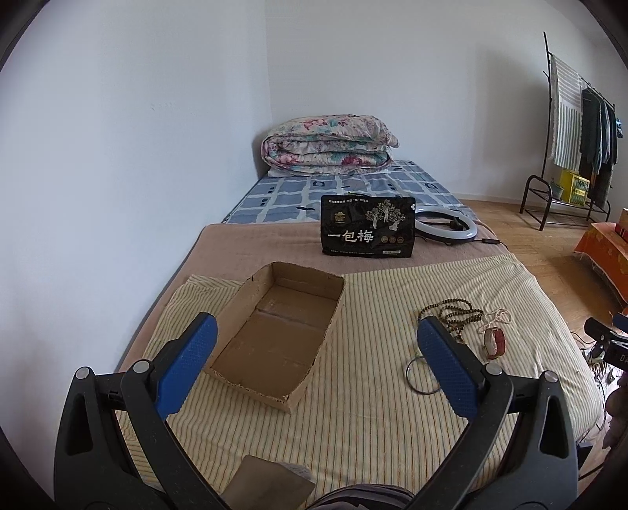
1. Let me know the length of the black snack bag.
23.2 centimetres
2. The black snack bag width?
14.9 centimetres
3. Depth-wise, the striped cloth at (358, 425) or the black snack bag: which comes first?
the striped cloth
